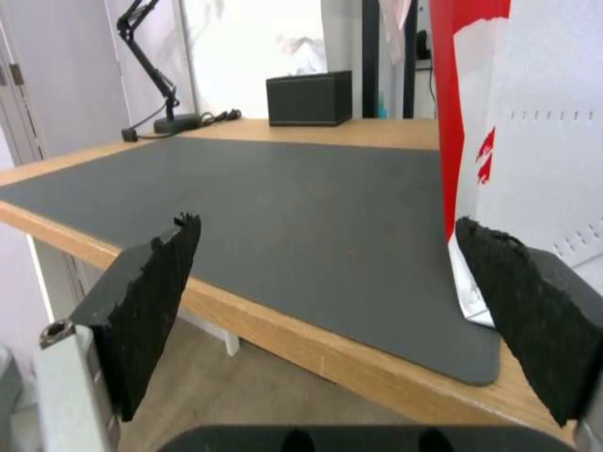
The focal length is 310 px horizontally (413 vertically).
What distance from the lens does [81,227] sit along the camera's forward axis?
40.6cm

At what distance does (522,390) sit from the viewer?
0.179 meters

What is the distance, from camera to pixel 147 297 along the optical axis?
3.58 inches

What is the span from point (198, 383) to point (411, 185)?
3.726 feet

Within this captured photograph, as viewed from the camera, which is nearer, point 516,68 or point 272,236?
point 516,68

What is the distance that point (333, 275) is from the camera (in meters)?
0.282

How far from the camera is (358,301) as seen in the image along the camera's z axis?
0.251 m

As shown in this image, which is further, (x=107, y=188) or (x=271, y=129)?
(x=271, y=129)

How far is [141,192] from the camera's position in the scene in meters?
0.500

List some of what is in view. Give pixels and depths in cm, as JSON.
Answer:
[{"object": "bag", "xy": [534, 138], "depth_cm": 17.0}, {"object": "mat", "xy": [282, 213], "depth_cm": 39.5}, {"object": "black box", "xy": [309, 98], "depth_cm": 78.1}]

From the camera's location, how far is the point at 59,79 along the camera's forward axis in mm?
1032

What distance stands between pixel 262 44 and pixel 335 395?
964 millimetres

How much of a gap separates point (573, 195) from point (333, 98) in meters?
0.631

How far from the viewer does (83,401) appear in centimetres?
6.1

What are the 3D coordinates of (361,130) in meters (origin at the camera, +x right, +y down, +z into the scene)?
(0.142, -0.167, 0.728)

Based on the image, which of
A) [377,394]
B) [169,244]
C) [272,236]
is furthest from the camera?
[272,236]

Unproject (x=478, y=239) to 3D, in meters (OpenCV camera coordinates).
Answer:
(0.065, 0.004, 0.112)

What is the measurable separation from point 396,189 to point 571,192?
25.6 cm
